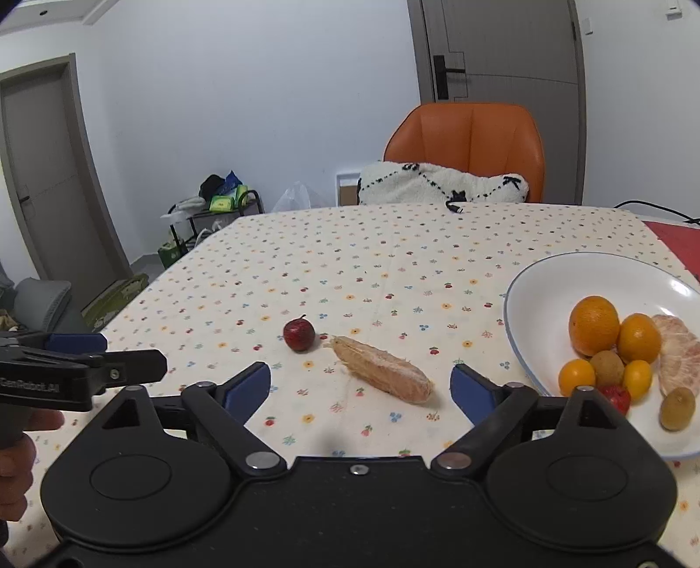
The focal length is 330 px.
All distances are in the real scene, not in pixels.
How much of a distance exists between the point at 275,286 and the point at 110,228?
261.0cm

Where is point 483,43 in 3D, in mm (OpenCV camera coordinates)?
(607, -1201, 1174)

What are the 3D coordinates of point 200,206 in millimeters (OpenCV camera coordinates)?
(-989, -514, 1821)

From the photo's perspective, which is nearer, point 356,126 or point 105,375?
point 105,375

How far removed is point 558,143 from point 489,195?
1.087 m

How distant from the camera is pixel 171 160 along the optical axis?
1875 mm

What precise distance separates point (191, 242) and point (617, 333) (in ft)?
7.858

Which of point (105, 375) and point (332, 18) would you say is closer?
point (105, 375)

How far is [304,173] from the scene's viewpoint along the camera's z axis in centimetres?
177.7

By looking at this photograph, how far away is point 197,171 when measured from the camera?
1.892m

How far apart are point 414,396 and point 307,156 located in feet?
5.786

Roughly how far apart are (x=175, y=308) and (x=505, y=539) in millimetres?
380

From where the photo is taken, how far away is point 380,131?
1570mm

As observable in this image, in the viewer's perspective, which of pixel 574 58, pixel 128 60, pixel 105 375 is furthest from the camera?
pixel 128 60

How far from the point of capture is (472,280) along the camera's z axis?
304 millimetres

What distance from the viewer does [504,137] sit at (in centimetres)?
76.1

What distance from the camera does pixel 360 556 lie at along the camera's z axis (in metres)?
0.035

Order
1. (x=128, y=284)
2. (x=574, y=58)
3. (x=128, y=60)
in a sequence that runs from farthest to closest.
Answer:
(x=128, y=284)
(x=128, y=60)
(x=574, y=58)

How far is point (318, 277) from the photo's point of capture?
0.347 metres

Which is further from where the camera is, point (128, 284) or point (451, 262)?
point (128, 284)

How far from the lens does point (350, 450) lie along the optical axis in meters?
0.172

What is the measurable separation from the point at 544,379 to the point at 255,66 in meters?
1.964

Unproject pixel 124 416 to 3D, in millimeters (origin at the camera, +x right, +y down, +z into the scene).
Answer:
(-65, 35, 68)
